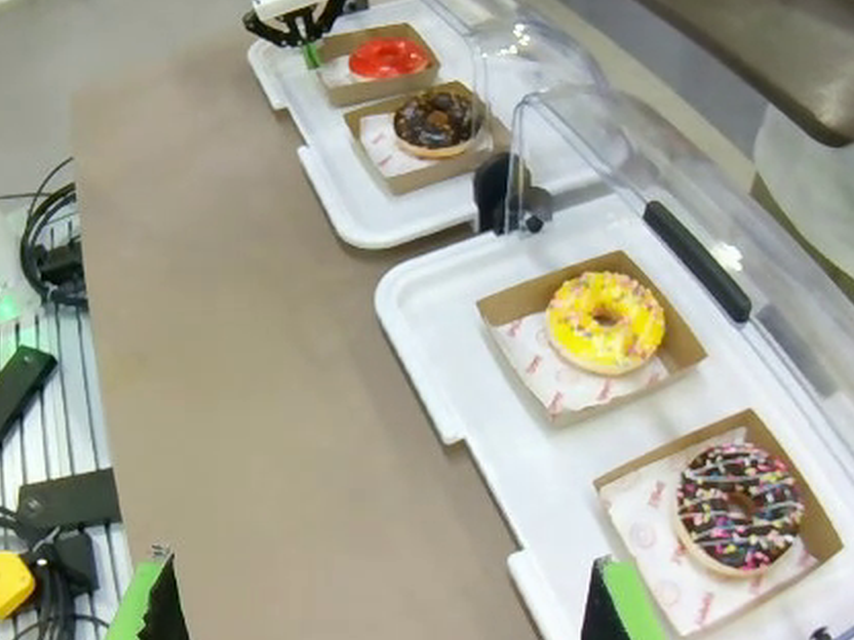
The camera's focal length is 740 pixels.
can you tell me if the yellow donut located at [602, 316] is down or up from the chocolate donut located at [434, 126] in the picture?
Down
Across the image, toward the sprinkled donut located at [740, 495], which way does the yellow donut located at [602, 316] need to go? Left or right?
Right
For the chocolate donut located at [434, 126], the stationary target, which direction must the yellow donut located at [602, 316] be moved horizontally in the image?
Left
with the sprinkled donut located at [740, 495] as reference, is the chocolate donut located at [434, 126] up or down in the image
Up
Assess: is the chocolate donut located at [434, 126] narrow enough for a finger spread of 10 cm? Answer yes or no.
Yes
